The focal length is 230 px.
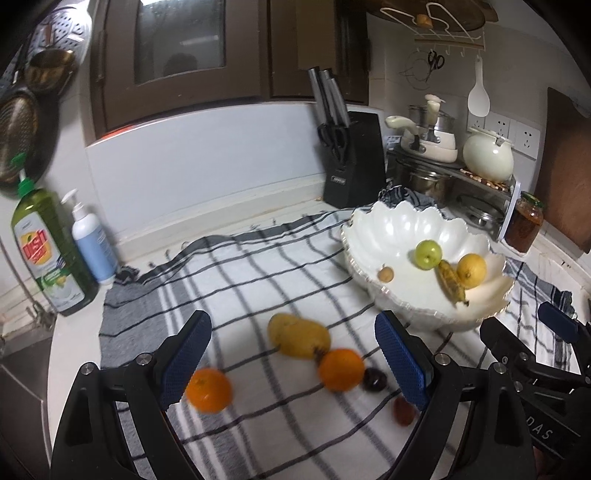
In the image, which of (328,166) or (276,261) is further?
(328,166)

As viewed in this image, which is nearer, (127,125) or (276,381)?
(276,381)

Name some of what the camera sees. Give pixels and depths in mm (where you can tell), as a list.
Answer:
- red fruit [403,411]: 158 mm
- black knife block [352,162]: 457 mm
- dark plum [374,379]: 187 mm
- white scalloped bowl [391,229]: 389 mm
- yellow mango [298,335]: 220 mm
- green soap bottle [48,251]

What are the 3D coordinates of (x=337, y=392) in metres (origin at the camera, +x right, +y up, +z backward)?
(0.046, -0.143, -0.196)

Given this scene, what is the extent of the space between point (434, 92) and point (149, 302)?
2.872ft

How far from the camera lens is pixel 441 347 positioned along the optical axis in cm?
22.1

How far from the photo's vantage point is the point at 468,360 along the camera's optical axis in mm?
197

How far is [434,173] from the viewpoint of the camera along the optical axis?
19.24 inches

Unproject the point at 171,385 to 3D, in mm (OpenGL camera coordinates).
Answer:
(-44, -48, -63)

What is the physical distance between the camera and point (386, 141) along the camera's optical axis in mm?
548

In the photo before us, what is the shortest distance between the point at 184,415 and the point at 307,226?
0.384 metres

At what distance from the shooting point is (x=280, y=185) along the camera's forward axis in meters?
0.519

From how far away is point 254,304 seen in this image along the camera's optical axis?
300 millimetres

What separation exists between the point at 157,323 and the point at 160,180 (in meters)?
0.265

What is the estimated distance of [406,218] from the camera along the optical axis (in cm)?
39.1

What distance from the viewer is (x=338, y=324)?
26.9cm

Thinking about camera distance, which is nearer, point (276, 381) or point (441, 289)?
point (276, 381)

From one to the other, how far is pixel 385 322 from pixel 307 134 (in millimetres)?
497
